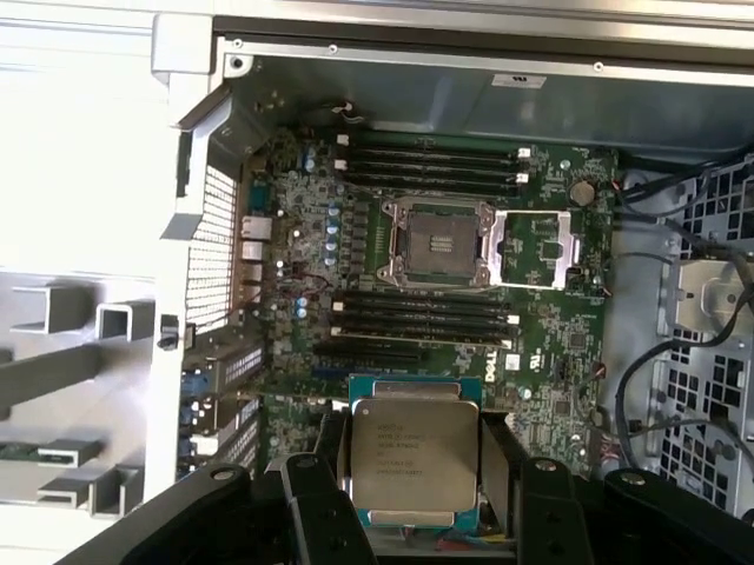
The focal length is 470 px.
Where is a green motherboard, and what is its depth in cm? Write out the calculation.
Location: (428, 256)
Edges: (245, 291), (603, 314)
Span in pixels = √((603 - 245)² + (314 - 291)²) = 359 px
Physical span ≈ 30.1 cm
Distance from the camera = focal length · physical span / span in pixels = 470 · 30.1 / 359 = 39.4 cm
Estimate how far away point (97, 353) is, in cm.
41.7
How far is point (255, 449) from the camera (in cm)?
39.0
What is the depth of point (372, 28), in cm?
23.9
